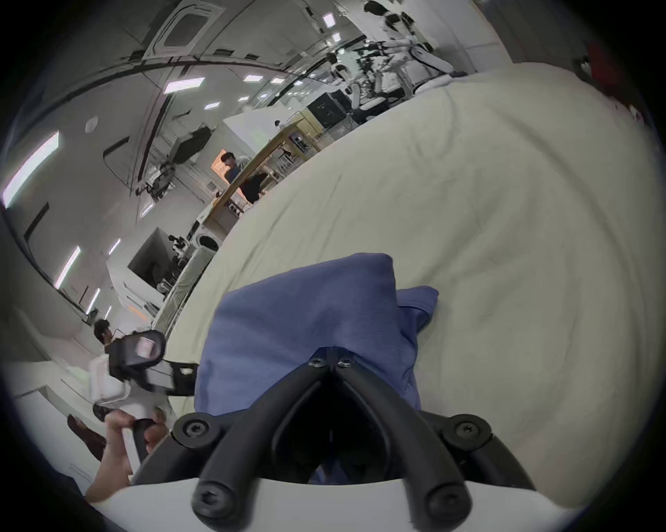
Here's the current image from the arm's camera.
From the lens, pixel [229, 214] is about 2.72 meters away.
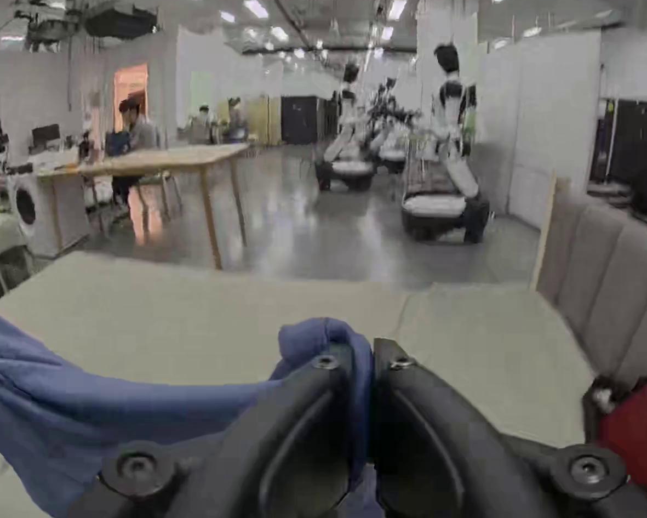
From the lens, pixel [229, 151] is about 2.00 meters away.
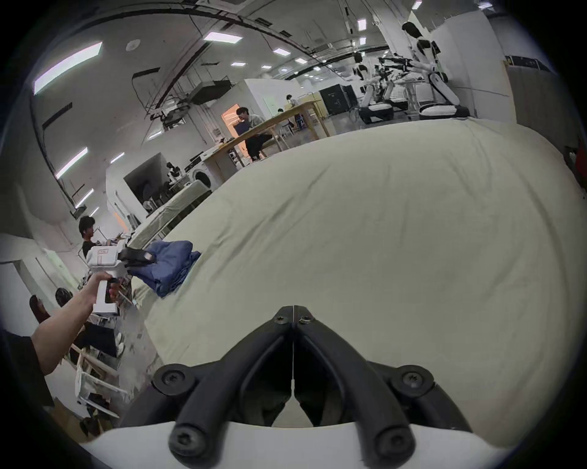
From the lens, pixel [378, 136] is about 0.58 meters away.
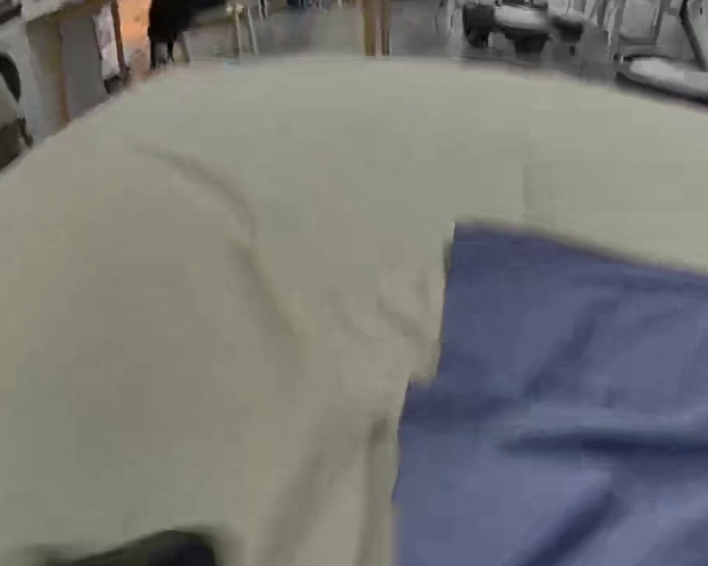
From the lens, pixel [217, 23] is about 2.54 meters away.
